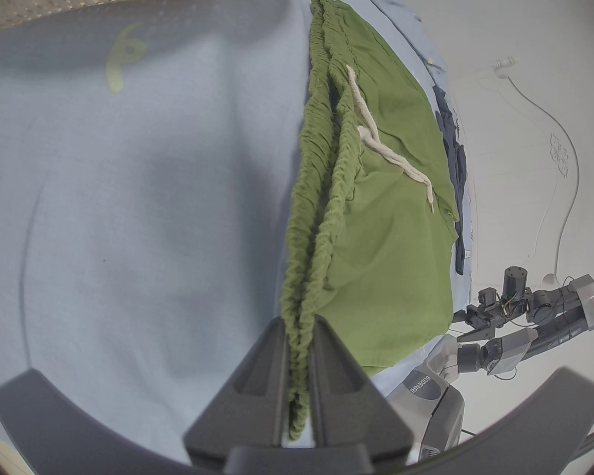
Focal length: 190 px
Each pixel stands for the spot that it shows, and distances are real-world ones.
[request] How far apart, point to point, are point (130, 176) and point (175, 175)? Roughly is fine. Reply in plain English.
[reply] approx 2 centimetres
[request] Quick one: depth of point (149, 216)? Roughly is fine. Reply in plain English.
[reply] 7 centimetres or so.
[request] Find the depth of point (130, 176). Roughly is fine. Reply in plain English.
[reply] Estimated at 6 centimetres.
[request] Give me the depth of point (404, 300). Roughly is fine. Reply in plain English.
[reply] Estimated at 17 centimetres.
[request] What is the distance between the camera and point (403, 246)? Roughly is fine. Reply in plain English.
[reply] I'd estimate 17 centimetres.
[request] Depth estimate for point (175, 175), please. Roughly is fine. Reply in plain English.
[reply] Roughly 8 centimetres.
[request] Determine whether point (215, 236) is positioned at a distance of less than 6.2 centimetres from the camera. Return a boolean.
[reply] false
